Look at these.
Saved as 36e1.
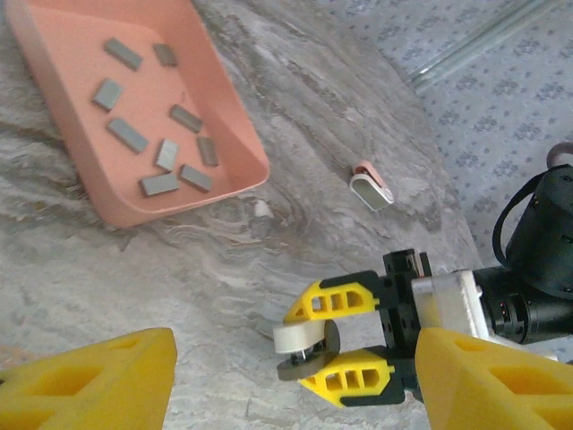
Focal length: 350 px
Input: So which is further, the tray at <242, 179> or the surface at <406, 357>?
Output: The tray at <242, 179>.
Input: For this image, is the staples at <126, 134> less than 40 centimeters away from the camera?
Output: Yes.
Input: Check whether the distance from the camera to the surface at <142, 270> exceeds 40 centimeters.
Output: No.
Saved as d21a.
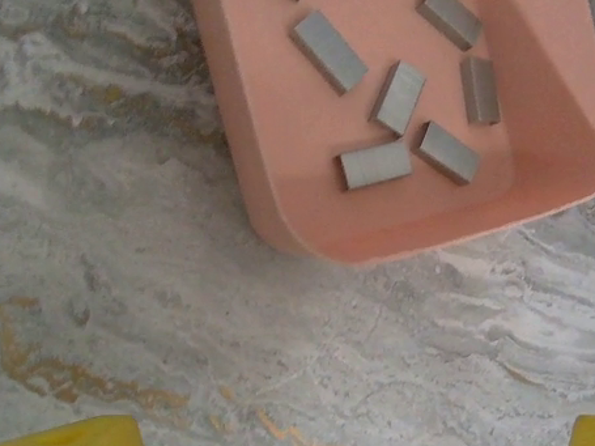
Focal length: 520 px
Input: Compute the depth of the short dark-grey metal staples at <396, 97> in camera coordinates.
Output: 18.3 centimeters.
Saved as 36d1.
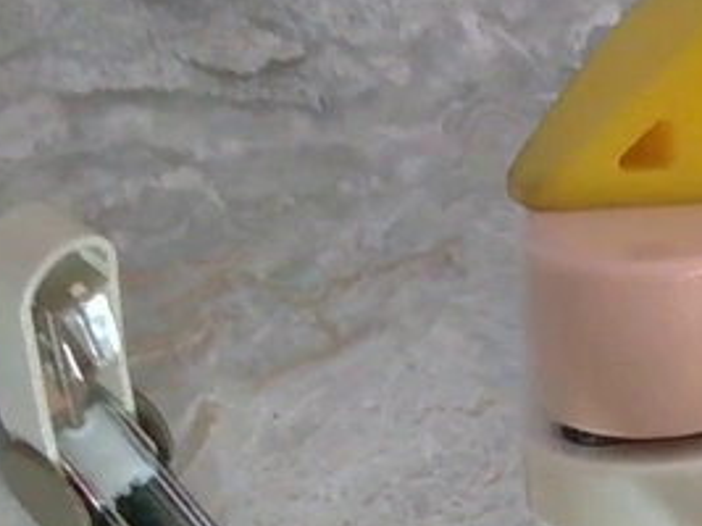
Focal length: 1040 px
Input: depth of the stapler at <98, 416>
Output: 24.0 centimeters.
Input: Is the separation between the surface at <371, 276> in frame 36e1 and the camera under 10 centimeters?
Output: No.
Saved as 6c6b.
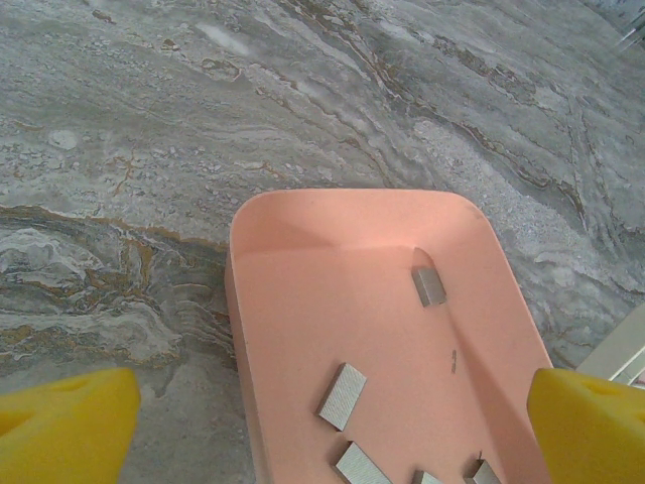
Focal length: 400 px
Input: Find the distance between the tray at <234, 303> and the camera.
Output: 13.7 centimeters.
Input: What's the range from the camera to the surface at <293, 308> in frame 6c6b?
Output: 17.9 centimeters.
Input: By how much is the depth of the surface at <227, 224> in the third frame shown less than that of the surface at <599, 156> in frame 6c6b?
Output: 7.9 centimeters.
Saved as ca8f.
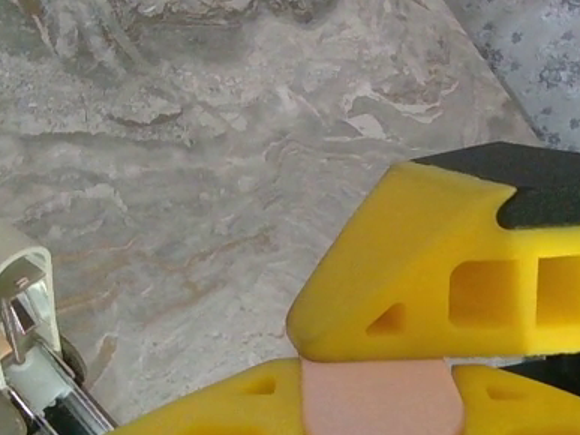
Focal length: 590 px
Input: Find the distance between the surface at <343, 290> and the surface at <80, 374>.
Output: 15.8 centimeters.
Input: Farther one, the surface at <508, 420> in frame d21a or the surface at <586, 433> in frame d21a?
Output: The surface at <508, 420> in frame d21a.
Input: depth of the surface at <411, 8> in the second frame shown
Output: 19.6 centimeters.
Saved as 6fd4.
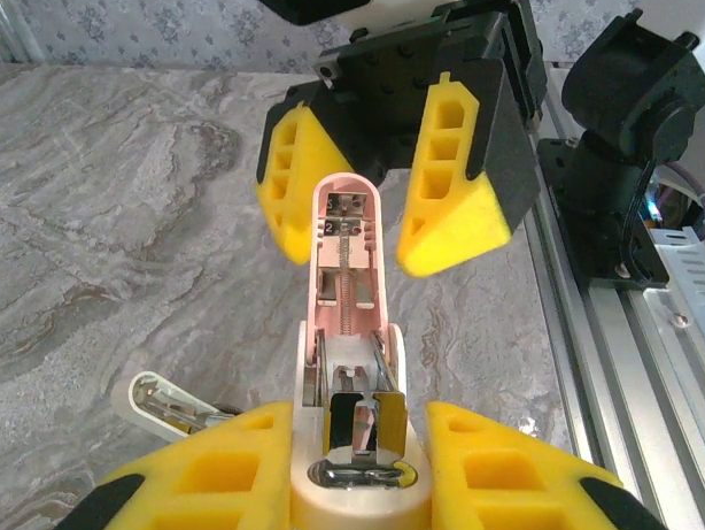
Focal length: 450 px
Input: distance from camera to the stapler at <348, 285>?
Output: 12.9 centimeters.
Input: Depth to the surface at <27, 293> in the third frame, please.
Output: 19.6 centimeters.
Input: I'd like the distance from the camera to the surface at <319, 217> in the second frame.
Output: 17.3 centimeters.
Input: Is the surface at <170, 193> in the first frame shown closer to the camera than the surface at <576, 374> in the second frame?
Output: No.
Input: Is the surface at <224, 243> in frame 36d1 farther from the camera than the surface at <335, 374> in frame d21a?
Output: Yes.
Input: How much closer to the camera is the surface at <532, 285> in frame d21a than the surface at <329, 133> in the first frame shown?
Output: 26.3 centimeters.
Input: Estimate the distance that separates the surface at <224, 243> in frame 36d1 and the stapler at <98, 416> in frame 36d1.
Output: 7.2 centimeters.
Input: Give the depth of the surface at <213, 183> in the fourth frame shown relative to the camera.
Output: 19.2 centimeters.
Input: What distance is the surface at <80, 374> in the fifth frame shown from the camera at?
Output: 22.1 centimeters.
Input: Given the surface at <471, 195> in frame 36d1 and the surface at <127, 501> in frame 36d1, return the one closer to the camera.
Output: The surface at <127, 501> in frame 36d1.
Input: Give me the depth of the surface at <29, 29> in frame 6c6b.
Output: 18.6 centimeters.
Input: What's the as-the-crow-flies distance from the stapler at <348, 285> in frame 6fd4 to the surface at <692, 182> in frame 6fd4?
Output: 45.8 centimeters.
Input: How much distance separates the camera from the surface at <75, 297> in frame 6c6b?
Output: 14.7 centimeters.
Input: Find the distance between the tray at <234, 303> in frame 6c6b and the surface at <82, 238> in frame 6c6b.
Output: 7.2 centimeters.
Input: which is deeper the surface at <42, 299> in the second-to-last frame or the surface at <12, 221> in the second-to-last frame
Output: The surface at <12, 221> in the second-to-last frame.
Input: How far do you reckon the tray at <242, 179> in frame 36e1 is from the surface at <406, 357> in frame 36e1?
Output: 18.3 centimeters.
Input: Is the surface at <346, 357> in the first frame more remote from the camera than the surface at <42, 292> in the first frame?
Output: Yes.
